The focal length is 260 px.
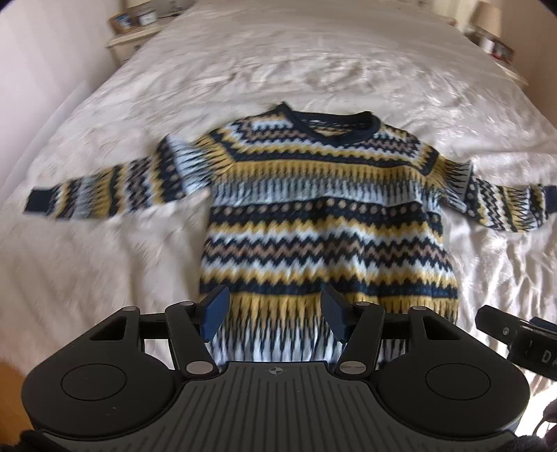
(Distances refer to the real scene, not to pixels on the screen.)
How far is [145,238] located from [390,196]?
14.56 inches

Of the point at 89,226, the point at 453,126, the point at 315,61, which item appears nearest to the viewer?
the point at 89,226

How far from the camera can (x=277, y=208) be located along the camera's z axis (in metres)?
0.363

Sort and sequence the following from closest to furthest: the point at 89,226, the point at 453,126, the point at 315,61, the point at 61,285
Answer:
1. the point at 61,285
2. the point at 89,226
3. the point at 453,126
4. the point at 315,61

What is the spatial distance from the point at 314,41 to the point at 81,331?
95.2 cm

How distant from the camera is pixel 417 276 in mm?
283

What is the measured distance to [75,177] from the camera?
0.401 m

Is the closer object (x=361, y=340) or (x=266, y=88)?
(x=361, y=340)

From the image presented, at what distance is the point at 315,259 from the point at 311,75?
48.3 centimetres

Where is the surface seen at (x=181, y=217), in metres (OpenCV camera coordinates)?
(-0.138, -0.020, 0.366)

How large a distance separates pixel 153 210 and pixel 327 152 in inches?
11.69

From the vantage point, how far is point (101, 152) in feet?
1.393

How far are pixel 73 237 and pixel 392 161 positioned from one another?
1.818ft

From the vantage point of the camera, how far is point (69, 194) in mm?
380

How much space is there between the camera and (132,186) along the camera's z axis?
377 millimetres

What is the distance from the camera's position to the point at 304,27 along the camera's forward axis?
2.459 feet

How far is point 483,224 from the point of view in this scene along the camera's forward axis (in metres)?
0.345

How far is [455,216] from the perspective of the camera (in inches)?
14.04

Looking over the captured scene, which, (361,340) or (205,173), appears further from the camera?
(205,173)

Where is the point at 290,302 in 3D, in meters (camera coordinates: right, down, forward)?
(0.019, 0.083, 0.295)

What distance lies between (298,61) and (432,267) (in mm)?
606

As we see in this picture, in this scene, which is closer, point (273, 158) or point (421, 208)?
point (421, 208)

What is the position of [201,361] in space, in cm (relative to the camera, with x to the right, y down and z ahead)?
(-2.0, 3.6, 6.4)
